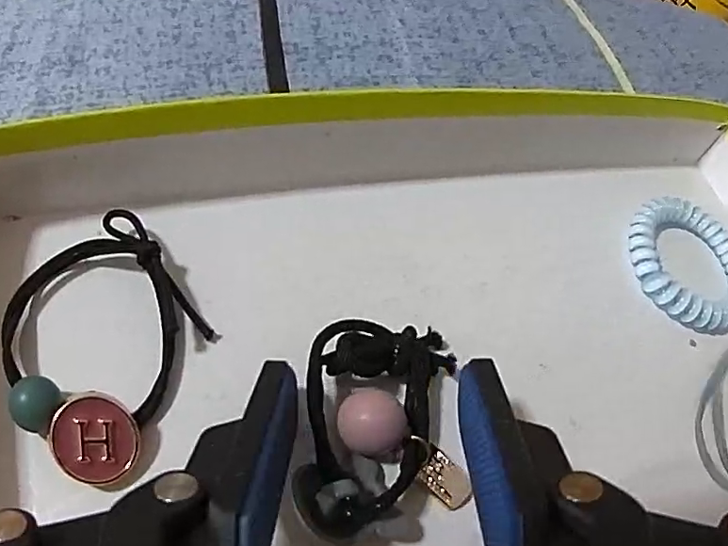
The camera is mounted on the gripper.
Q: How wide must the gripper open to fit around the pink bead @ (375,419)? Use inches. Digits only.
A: 0.6
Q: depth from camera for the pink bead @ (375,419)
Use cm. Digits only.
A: 11.7
